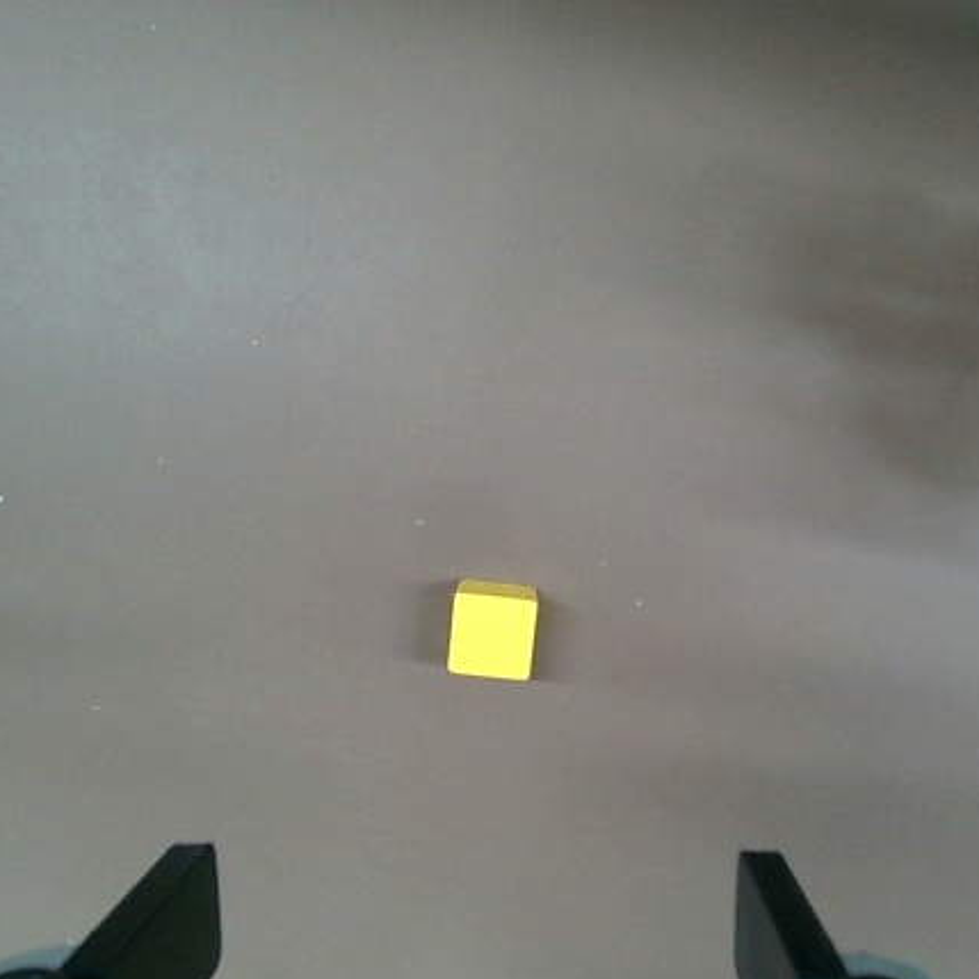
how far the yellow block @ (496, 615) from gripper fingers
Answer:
~36.4 centimetres.
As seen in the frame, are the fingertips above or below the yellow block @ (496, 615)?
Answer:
Below.
